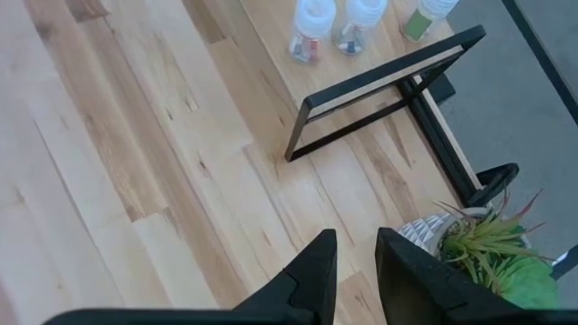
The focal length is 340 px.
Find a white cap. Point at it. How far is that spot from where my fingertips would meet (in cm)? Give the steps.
Where the fingertips would meet: at (359, 244), depth ≈ 10.9 cm
White cap: at (308, 18), depth ≈ 26.4 cm
Forward = object depth − fingertip depth = 26.4 − 10.9 = 15.5 cm
Right of the fingertips ≈ -2.5 cm
Down from the fingertips ≈ -15.2 cm
Straight-line distance = √(forward² + right² + down²) = √(15.5² + (-2.5)² + (-15.2)²) = 21.9 cm
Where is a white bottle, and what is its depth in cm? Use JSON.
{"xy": [418, 26], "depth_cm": 32.7}
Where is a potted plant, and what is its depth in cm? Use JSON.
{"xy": [478, 241], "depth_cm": 30.9}
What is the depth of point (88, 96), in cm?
40.9
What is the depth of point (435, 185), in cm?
48.8
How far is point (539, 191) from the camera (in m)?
1.43
